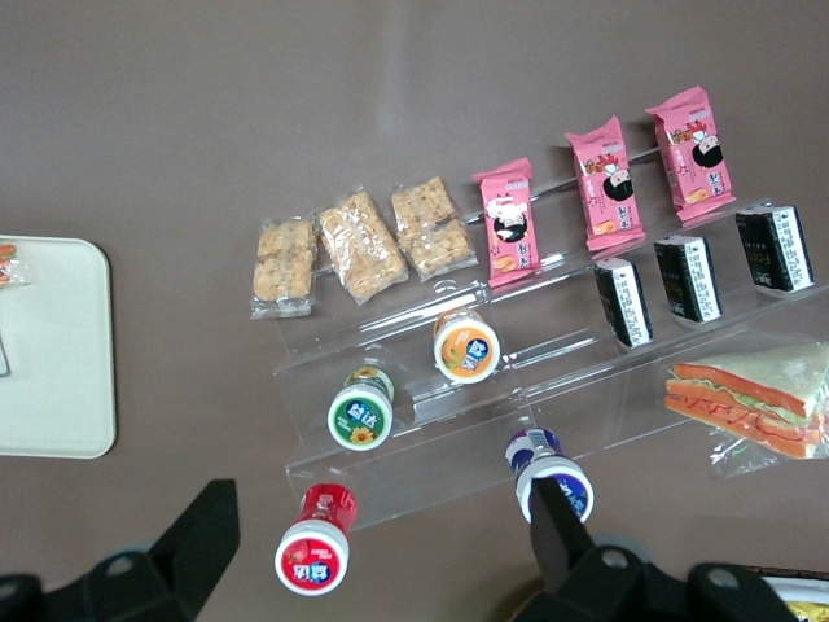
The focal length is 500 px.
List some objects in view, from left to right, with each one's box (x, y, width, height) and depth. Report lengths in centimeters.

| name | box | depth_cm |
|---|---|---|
| white tray | [0, 237, 115, 222] | 60.0 |
| packaged sandwich | [0, 242, 31, 47] | 57.6 |
| packaged sandwich | [251, 218, 66, 101] | 53.1 |
| clear plastic display stand | [276, 201, 553, 328] | 59.2 |
| packaged sandwich | [319, 189, 89, 116] | 53.2 |
| packaged sandwich | [391, 176, 87, 105] | 52.8 |
| pink snack package | [473, 158, 67, 128] | 49.7 |
| pink snack package | [566, 117, 79, 134] | 49.3 |
| pink snack package | [646, 87, 90, 135] | 48.8 |
| packaged sandwich | [664, 343, 165, 116] | 36.5 |

